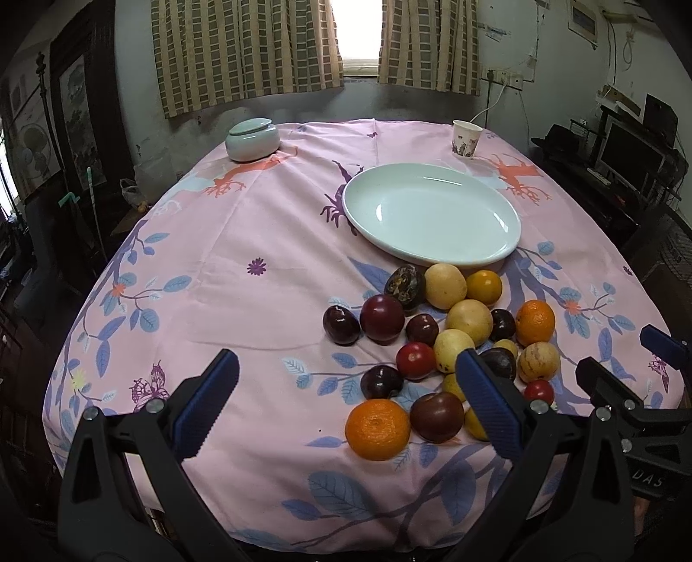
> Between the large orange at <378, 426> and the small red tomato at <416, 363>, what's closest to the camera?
large orange
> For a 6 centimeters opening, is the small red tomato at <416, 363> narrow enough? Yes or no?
Yes.
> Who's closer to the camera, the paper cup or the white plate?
white plate
